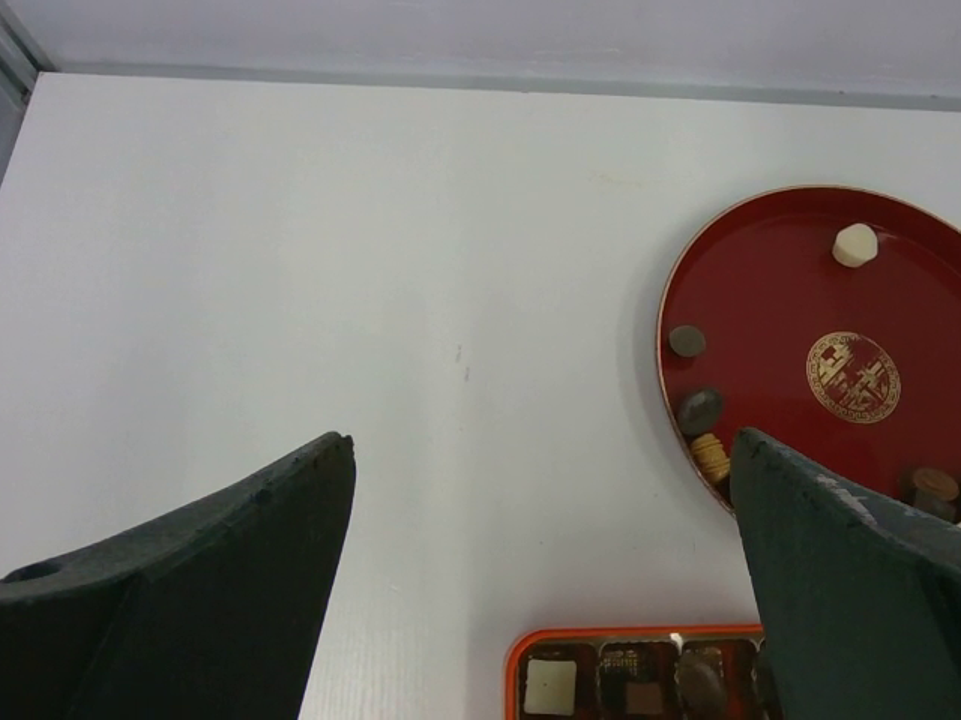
Question: Would rotating the camera to the left push the gold emblem @ (x=850, y=368) further from the centre of view?
Answer: Yes

Question: If the gold emblem @ (x=850, y=368) were shoved to the right across the picture, would it head toward the edge or the middle?
Answer: The edge

